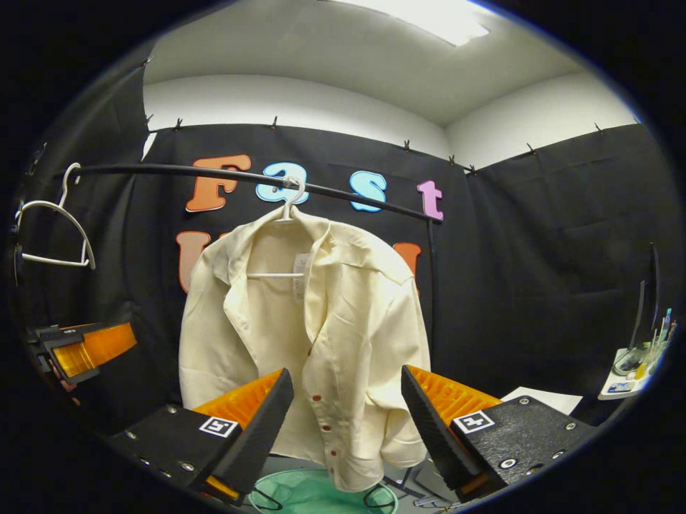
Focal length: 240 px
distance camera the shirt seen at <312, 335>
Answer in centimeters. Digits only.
35.2
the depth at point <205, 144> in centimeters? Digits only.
90.8
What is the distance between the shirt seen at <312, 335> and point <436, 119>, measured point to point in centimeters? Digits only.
320.7
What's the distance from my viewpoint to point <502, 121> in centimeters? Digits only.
155.9
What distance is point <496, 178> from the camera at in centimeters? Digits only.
130.1
